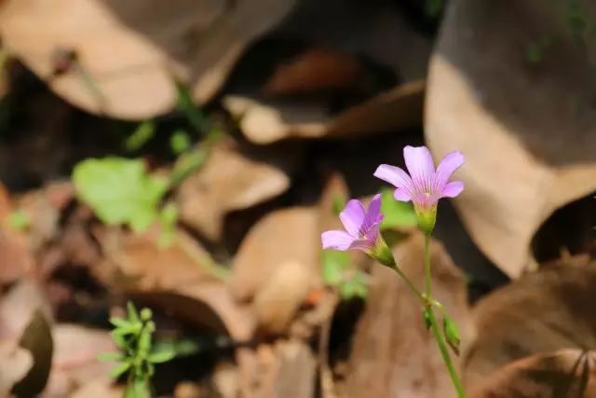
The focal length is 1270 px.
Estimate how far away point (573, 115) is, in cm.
31.0
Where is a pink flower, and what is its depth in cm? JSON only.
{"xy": [423, 178], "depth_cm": 23.4}
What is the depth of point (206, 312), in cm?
31.7
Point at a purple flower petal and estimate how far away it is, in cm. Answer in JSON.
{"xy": [420, 167], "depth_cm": 23.3}
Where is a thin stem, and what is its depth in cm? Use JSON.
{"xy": [411, 285], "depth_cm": 23.8}
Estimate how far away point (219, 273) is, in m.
0.34
